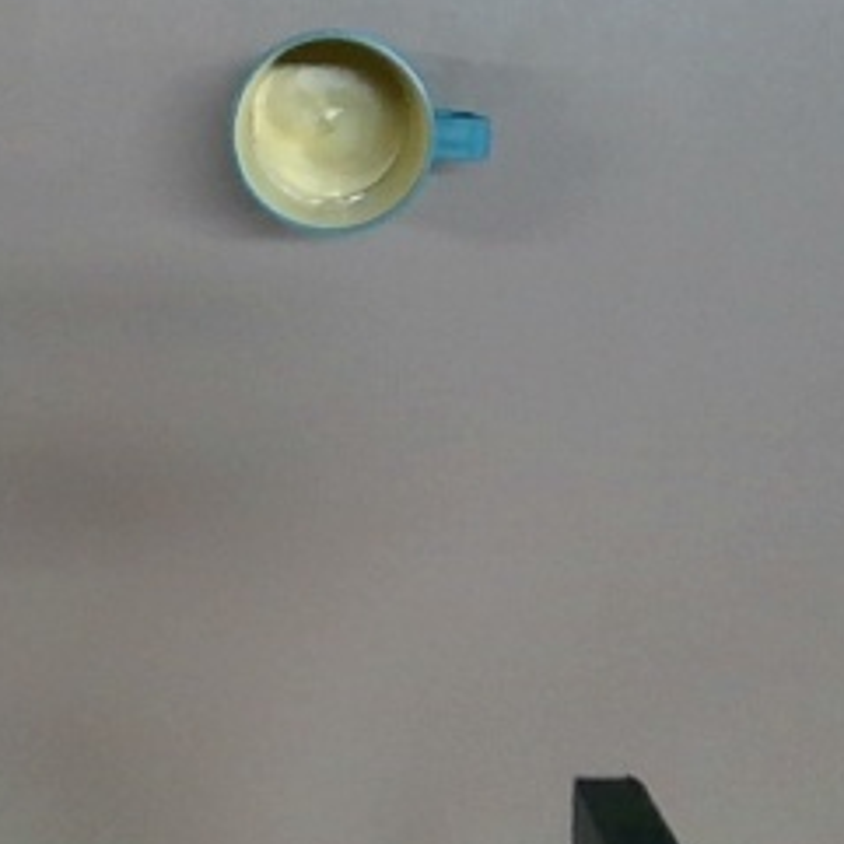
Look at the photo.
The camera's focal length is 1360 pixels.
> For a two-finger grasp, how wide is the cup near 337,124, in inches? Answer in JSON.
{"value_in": 3.6}
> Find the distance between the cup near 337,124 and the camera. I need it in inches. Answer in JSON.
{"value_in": 24.7}
